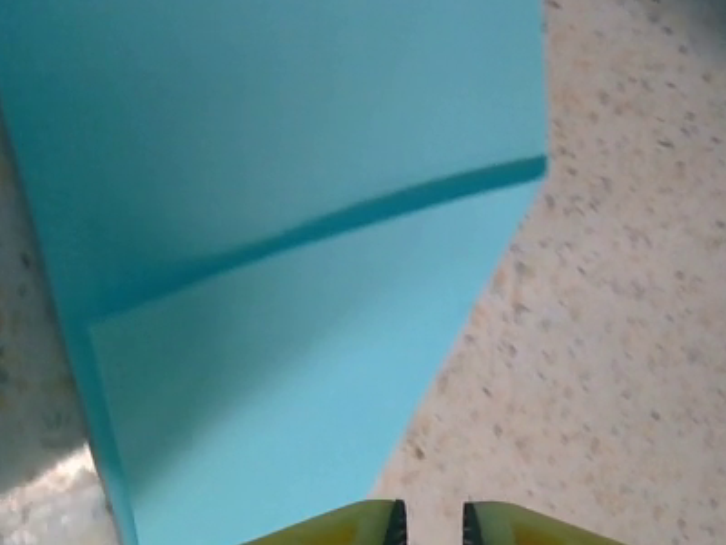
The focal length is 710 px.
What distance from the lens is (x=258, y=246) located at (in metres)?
0.117

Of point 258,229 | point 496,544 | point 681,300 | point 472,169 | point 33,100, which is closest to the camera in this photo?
point 496,544

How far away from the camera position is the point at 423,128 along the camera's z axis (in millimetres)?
129

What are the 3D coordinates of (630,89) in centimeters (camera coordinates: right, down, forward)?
(6.2, -4.2, 15.8)

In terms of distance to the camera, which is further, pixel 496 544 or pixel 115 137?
pixel 115 137

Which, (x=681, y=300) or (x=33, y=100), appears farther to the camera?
(x=681, y=300)

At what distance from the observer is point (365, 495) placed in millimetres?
141

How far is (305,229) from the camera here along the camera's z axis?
0.121 m

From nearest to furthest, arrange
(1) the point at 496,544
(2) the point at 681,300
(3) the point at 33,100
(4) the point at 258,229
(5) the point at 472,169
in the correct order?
(1) the point at 496,544 → (3) the point at 33,100 → (4) the point at 258,229 → (5) the point at 472,169 → (2) the point at 681,300

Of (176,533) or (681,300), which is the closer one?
(176,533)

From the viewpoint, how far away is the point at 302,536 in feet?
0.257

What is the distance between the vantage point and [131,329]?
10.9 centimetres

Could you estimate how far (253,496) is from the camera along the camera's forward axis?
127 mm

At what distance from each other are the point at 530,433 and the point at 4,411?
111 millimetres

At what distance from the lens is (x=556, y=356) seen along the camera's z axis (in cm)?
16.4

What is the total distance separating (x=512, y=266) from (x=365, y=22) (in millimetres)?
60

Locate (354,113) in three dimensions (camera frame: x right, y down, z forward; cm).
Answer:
(-0.1, -2.7, 12.1)

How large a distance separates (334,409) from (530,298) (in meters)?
0.052

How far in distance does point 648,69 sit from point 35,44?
5.07 inches

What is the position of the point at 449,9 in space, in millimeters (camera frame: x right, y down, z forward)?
(16, -47, 127)

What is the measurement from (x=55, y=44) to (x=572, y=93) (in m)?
0.100

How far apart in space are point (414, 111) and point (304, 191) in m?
0.026

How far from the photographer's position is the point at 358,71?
120 millimetres
